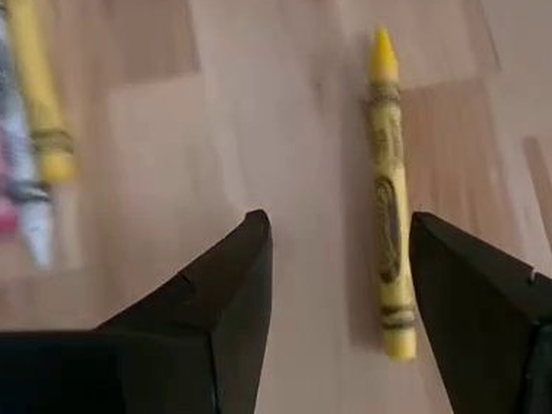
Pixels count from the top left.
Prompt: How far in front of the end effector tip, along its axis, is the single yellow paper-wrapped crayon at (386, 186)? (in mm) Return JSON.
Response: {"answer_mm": 24}

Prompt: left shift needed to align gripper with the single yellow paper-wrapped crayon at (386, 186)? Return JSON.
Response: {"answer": false}

